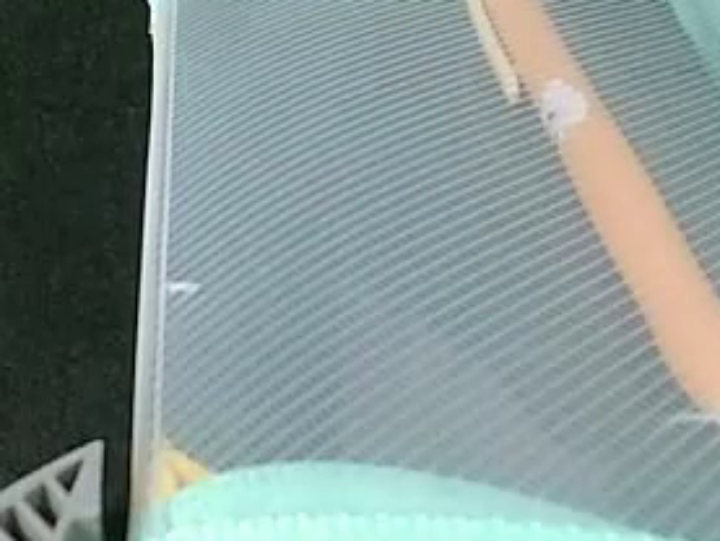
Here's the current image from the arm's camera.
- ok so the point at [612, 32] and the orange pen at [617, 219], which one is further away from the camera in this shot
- The farther one is the point at [612, 32].
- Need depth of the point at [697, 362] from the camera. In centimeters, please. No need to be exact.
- Its depth is about 20 cm.
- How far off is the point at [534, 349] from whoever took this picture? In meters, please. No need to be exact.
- About 0.19 m.
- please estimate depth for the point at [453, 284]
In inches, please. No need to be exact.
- Looks like 8 in.
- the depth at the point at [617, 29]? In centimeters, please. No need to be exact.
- 25 cm or so.
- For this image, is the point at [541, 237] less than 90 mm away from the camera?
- no
